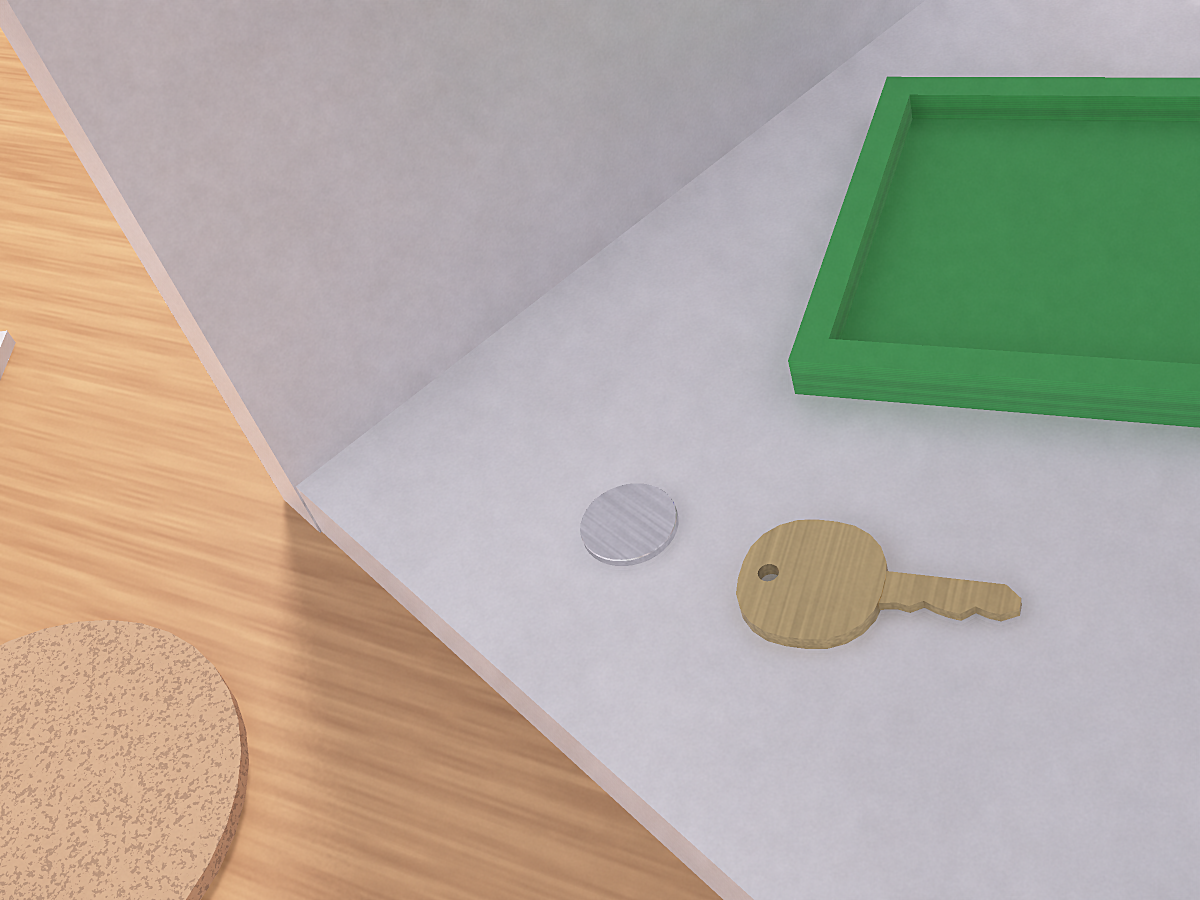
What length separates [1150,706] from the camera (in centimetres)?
25.9

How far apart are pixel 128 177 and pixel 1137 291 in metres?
0.197

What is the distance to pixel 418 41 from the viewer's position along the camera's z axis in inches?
12.13

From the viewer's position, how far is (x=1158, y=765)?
251 mm

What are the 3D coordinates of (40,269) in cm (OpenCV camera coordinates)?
(-16.0, -5.2, 44.8)

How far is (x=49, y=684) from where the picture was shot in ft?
1.102

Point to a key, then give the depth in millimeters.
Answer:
[845,587], 285 millimeters

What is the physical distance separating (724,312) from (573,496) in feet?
0.189

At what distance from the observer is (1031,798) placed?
0.253 meters

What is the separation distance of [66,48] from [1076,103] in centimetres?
21.6

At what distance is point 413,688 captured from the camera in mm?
317

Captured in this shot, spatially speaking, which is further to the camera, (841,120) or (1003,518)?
(841,120)

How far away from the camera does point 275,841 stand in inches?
11.84

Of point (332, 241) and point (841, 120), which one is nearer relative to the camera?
point (332, 241)

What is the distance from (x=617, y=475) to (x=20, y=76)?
0.315 m

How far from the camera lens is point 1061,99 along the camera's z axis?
0.352 metres

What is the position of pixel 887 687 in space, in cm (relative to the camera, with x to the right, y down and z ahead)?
(5.0, 4.1, 27.3)

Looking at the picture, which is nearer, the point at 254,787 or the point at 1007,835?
the point at 1007,835
